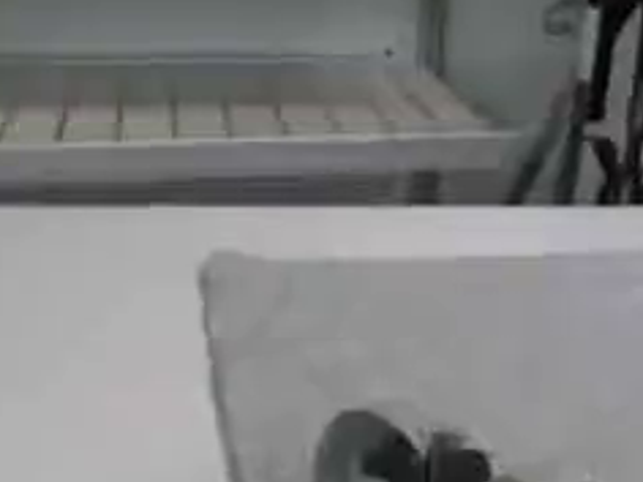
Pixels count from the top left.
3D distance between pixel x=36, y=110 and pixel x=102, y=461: 74.4 centimetres
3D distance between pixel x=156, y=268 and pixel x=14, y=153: 44.7 centimetres
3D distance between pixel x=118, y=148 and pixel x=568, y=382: 60.5 centimetres
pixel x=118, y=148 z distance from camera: 89.8 centimetres
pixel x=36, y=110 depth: 101.3 centimetres
